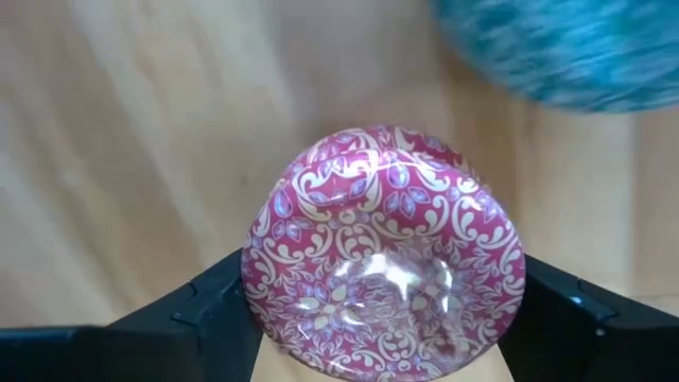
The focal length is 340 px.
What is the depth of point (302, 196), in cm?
7.6
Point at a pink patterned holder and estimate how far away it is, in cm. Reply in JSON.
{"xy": [383, 271], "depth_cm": 8.0}
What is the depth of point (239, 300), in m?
0.075
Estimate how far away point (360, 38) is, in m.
0.097
